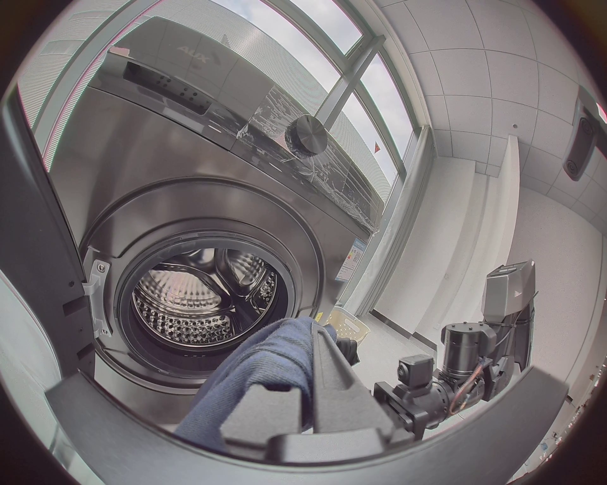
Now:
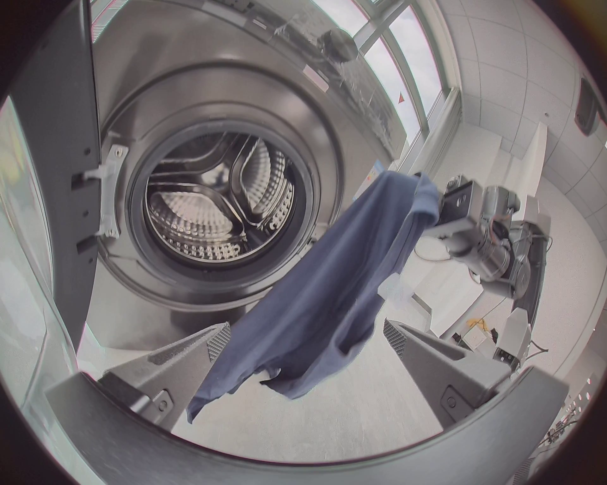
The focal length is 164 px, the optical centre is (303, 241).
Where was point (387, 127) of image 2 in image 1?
[362, 206]
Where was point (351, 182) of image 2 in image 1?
[331, 266]
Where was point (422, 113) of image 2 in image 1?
[398, 157]
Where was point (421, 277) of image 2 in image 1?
[422, 312]
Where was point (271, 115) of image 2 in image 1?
[244, 225]
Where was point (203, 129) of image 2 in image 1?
[177, 249]
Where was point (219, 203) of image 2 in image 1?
[206, 280]
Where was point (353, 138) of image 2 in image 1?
[329, 227]
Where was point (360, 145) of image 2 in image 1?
[337, 231]
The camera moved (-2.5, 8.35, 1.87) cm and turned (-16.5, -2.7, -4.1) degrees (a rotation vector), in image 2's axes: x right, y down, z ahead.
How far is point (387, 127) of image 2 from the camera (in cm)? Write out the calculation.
Match in image 1: (362, 206)
Lens distortion: too large to triangulate
Depth by eye ≈ 28.1 cm
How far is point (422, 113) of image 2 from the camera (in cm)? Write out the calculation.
Match in image 1: (398, 157)
Lens distortion: too large to triangulate
Depth by eye ≈ 127.7 cm
